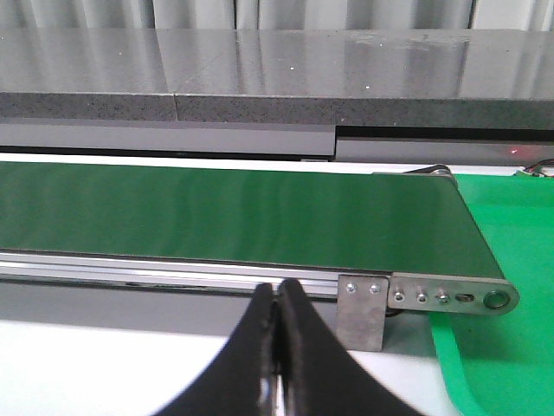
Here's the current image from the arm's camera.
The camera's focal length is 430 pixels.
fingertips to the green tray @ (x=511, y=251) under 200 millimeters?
No
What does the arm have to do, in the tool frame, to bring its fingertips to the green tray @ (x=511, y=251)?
226 millimeters right, 125 millimeters down, 279 millimeters forward
